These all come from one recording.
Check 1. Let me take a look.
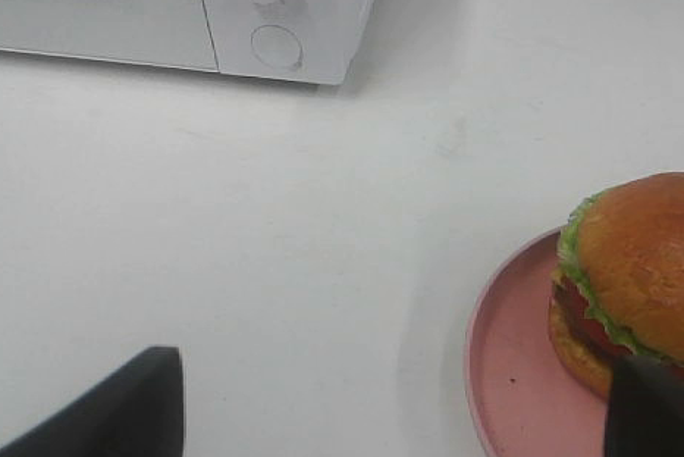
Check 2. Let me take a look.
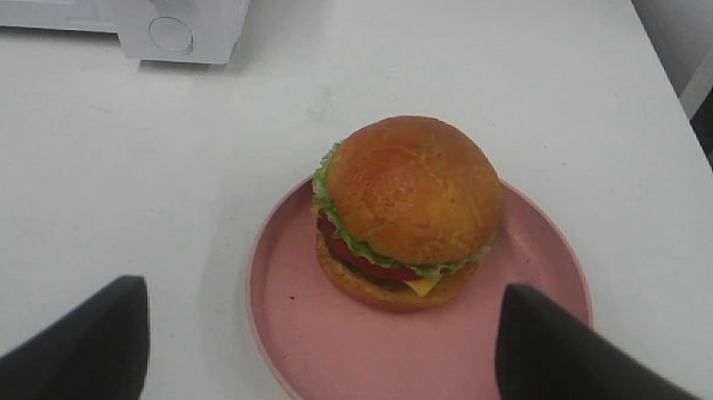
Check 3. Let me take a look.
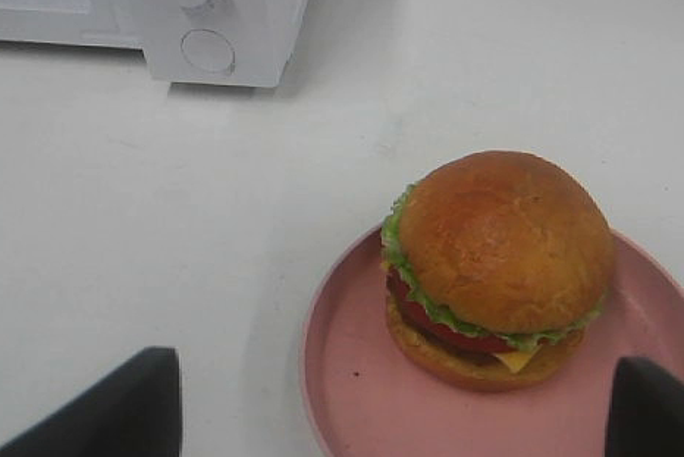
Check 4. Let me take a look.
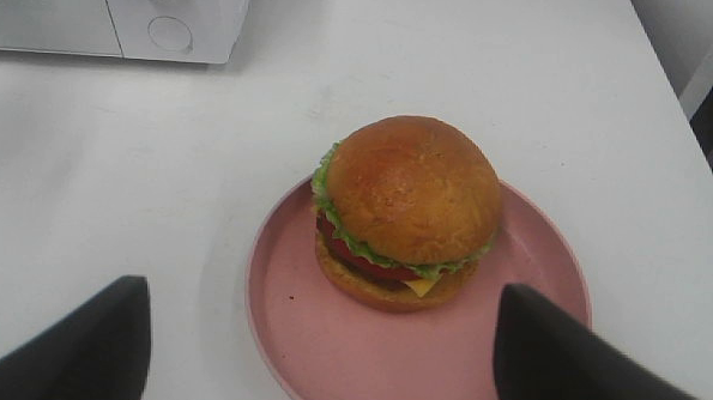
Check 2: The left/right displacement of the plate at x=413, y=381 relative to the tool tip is 5 centimetres to the right.
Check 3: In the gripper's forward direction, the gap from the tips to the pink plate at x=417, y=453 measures 19 centimetres.
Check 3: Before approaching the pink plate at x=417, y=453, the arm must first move 1 centimetre to the right and 16 centimetres down.
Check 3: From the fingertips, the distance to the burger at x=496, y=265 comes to 21 centimetres.
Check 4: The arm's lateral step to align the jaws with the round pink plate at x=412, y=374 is 5 centimetres to the right.
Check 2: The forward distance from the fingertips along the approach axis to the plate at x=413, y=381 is 18 centimetres.
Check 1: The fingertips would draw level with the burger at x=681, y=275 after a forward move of 16 centimetres.
